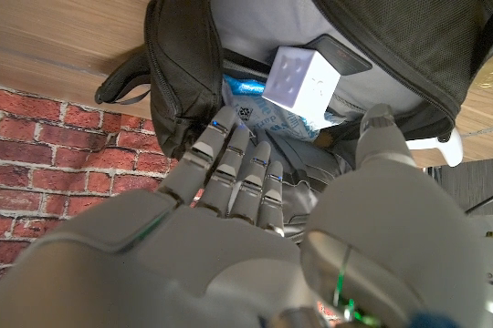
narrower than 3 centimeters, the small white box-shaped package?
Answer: Nope.
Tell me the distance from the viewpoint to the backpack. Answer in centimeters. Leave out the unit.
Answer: 15.0
